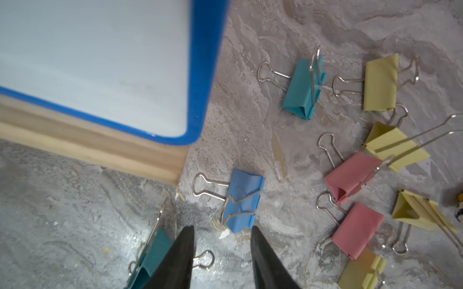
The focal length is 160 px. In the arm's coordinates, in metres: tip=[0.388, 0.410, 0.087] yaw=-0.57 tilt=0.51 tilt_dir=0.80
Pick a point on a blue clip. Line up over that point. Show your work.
Blue clip: at (245, 186)
Going straight down, the gripper lands at: (215, 198)
Offset right in the image ≈ 0.028 m
Offset up in the image ≈ 0.013 m
Image right, in the arm's axes = (cos(yaw), sin(yaw)) = (cos(-0.57), sin(-0.57)) = (0.842, -0.540)
Image up, in the arm's axes = (-sin(yaw), cos(yaw)) = (0.540, 0.842)
Move = offset right × image right + offset up × image up = 0.028 × (0.842, -0.540) + 0.013 × (0.540, 0.842) = (0.031, -0.004) m
New position = tip + move = (0.388, 0.410) + (0.031, -0.004) = (0.419, 0.406) m
Distance to move = √(0.031² + (-0.004)²) = 0.031 m
Lined up already (within 0.02 m)? 0.031 ≥ 0.02, so no
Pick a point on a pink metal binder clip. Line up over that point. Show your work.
Pink metal binder clip: at (356, 231)
Going straight down, the gripper lands at: (215, 198)
Offset right in the image ≈ 0.147 m
Offset up in the image ≈ -0.033 m
Image right, in the arm's axes = (cos(yaw), sin(yaw)) = (cos(-0.57), sin(-0.57)) = (0.842, -0.540)
Image up, in the arm's axes = (-sin(yaw), cos(yaw)) = (0.540, 0.842)
Move = offset right × image right + offset up × image up = 0.147 × (0.842, -0.540) + (-0.033) × (0.540, 0.842) = (0.106, -0.107) m
New position = tip + move = (0.388, 0.410) + (0.106, -0.107) = (0.494, 0.303) m
Distance to move = √(0.106² + (-0.107)²) = 0.151 m
Lined up already (within 0.02 m)? 0.151 ≥ 0.02, so no
